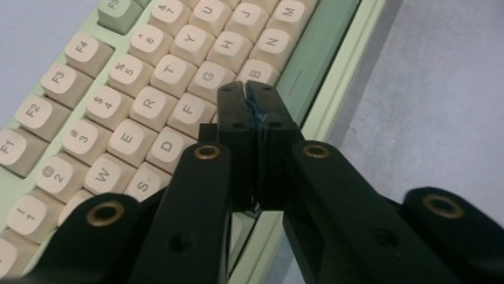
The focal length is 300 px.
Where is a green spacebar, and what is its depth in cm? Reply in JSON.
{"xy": [314, 54], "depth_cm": 13.6}
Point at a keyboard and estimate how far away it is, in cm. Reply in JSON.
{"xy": [197, 25], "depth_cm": 15.1}
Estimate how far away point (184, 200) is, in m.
0.061
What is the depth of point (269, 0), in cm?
15.0
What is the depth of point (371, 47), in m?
0.164
